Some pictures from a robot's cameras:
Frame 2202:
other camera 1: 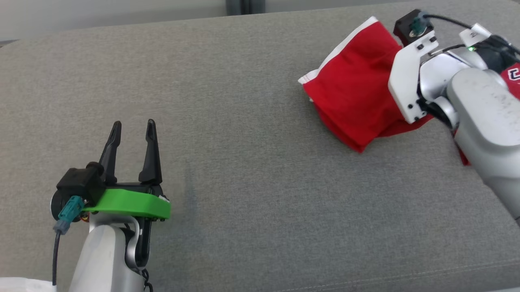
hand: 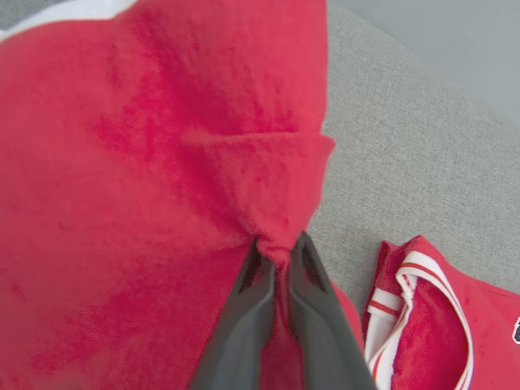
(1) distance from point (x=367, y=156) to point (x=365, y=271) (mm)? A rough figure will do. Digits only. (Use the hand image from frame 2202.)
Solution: 85
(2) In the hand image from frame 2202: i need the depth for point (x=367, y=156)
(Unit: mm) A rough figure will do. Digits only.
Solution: 259
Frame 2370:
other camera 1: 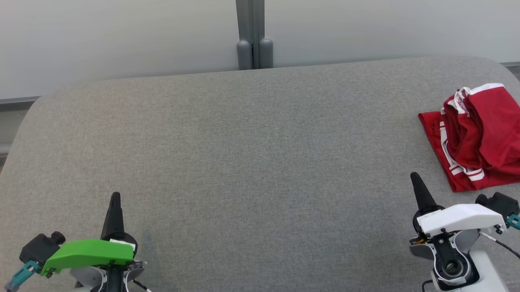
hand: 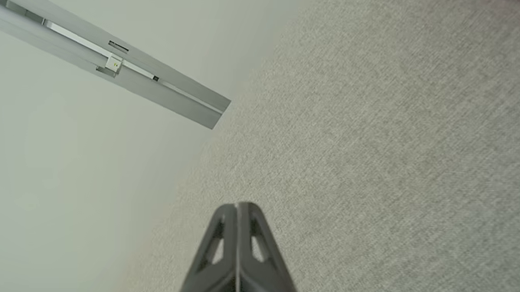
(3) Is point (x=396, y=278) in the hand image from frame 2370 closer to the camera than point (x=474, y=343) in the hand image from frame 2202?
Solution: Yes
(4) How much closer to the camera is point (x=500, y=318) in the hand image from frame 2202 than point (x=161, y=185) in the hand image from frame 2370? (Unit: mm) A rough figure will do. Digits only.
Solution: 625
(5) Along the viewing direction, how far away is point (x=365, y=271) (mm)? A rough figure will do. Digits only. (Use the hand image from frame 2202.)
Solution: 237
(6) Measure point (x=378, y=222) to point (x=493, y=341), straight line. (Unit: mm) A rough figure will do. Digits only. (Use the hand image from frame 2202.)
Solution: 109
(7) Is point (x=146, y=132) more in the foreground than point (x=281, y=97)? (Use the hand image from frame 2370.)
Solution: No
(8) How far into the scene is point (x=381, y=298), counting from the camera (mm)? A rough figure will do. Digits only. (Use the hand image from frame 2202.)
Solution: 206
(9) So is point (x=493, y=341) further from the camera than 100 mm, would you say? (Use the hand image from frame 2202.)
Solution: Yes
